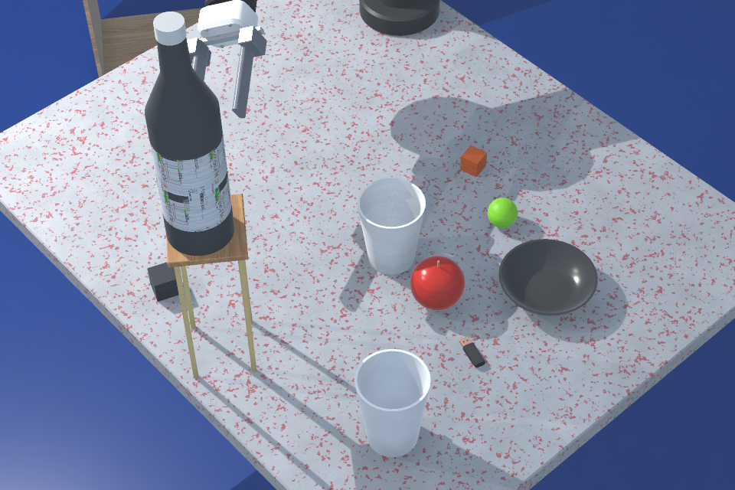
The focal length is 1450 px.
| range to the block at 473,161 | 1.95 m. |
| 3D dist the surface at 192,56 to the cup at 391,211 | 0.32 m. |
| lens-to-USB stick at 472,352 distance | 1.77 m. |
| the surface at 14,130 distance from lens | 2.04 m. |
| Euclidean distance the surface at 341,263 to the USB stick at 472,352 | 0.22 m. |
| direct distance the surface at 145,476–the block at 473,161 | 0.85 m. |
